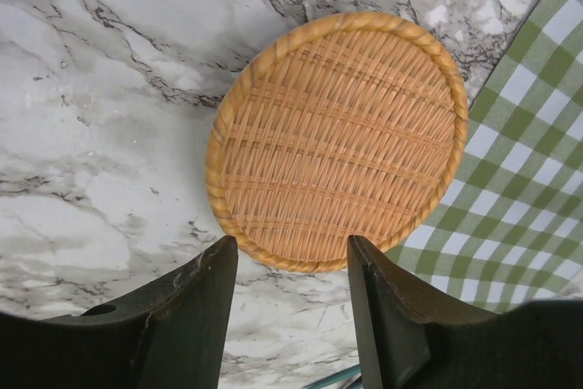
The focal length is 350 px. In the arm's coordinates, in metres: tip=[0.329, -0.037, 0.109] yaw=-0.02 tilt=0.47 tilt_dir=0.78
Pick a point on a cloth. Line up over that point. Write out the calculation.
Cloth: at (549, 190)
Where the gripper would land: (254, 167)
Offset right in the image: about 0.291 m
Offset up in the image: about -0.075 m
Image right, in the arm's axes = (cos(yaw), sin(yaw)) = (cos(-0.02), sin(-0.02)) = (1.000, -0.020)
Image up, in the arm's axes = (-sin(yaw), cos(yaw)) = (0.020, 1.000)
Move = offset right * image right + offset up * image up = 0.291 * (1.000, -0.020) + (-0.075) * (0.020, 1.000) = (0.289, -0.081) m
Goal = tip + move = (0.329, -0.037) + (0.289, -0.081) = (0.618, -0.118) m
Distance to move = sqrt(0.289^2 + (-0.081)^2) = 0.300 m
Lined up before the move (within 0.02 m)? 0.300 >= 0.02, so no
